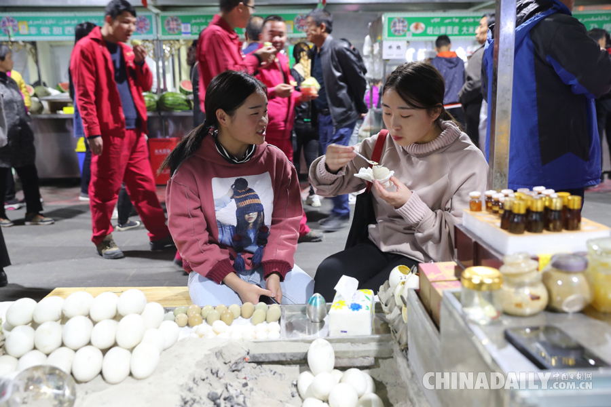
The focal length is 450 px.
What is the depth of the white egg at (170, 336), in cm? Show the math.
Endpoints: (165, 320), (165, 349)
Physical size ≈ 6.7 cm
Apparent size = 349 − 320 = 29 px
Distance = focal length × physical size / apparent size = 450 × 6.7 / 29 = 104.0 cm
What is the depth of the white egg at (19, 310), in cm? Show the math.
Endpoints: (6, 312), (33, 312)
Physical size ≈ 6.1 cm
Apparent size = 33 − 6 = 27 px
Distance = focal length × physical size / apparent size = 450 × 6.1 / 27 = 101.7 cm
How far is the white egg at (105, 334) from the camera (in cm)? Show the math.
Endpoints: (104, 319), (104, 349)
Physical size ≈ 6.1 cm
Apparent size = 349 − 319 = 30 px
Distance = focal length × physical size / apparent size = 450 × 6.1 / 30 = 91.5 cm
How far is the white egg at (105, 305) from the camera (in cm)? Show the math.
Endpoints: (103, 292), (103, 319)
Physical size ≈ 6.0 cm
Apparent size = 319 − 292 = 27 px
Distance = focal length × physical size / apparent size = 450 × 6.0 / 27 = 100.0 cm
